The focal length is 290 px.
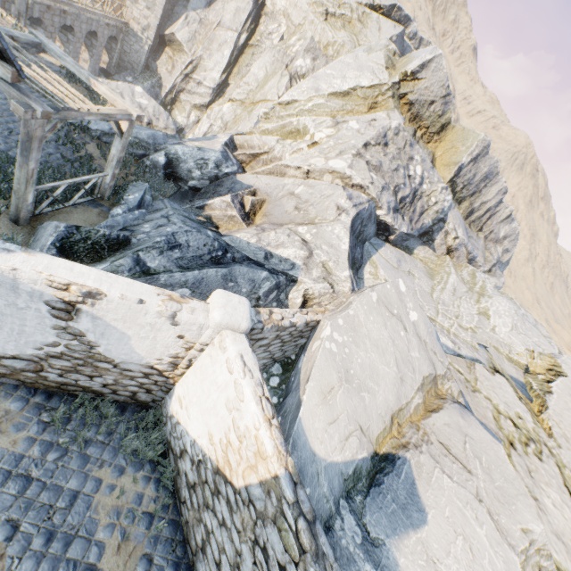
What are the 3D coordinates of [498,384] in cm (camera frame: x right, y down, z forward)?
(649, 301, 870)

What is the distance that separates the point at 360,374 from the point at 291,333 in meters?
1.68

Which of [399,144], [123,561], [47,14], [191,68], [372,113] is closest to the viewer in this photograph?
[123,561]

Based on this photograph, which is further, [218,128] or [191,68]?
[191,68]

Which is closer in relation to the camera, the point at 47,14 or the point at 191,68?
the point at 47,14

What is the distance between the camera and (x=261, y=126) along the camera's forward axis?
20.4 m

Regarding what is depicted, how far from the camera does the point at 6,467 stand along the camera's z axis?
14.2 feet

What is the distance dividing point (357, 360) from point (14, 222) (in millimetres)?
8741

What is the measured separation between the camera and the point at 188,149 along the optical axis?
1204cm

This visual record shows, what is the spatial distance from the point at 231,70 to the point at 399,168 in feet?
71.8

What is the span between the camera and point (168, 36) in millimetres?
27109

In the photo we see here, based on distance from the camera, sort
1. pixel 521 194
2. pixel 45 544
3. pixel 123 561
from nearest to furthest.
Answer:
pixel 45 544 → pixel 123 561 → pixel 521 194

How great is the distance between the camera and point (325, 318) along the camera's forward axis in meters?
6.68

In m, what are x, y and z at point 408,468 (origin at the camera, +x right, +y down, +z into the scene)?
(2.08, 3.11, 4.84)

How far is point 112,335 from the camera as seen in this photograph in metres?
4.45

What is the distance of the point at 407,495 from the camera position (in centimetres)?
449

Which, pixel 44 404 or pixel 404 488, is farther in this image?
pixel 44 404

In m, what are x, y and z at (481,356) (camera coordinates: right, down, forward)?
(6.60, 2.39, 9.62)

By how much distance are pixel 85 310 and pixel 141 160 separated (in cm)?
1045

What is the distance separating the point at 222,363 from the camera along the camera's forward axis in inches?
181

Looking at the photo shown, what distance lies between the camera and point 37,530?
13.5 ft

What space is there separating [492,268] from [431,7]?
84.3 metres

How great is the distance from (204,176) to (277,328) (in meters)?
9.52
